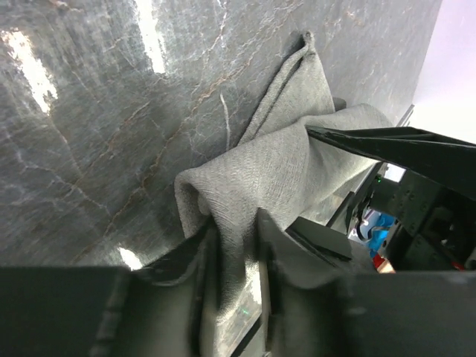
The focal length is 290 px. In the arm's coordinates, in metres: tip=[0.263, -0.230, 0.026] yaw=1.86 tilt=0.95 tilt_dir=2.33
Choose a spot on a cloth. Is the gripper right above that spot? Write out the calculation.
Cloth: at (281, 171)
Going straight down, the gripper lands at: (238, 216)
Error right in the image ~ 0.033 m
Error up in the image ~ 0.013 m
Image right, in the arm's axes = (cos(yaw), sin(yaw)) = (cos(1.86), sin(1.86)) = (-0.285, 0.958)
Image up, in the arm's axes = (-sin(yaw), cos(yaw)) = (-0.958, -0.285)
Move = error right * image right + error up * image up = 0.033 * (-0.285, 0.958) + 0.013 * (-0.958, -0.285) = (-0.022, 0.028) m
Target = tip + move = (0.263, -0.230) + (-0.022, 0.028) = (0.241, -0.202) m
Length of the move = sqrt((-0.022)**2 + 0.028**2) = 0.036 m
Lined up (within 0.02 m)? 0.036 >= 0.02, so no
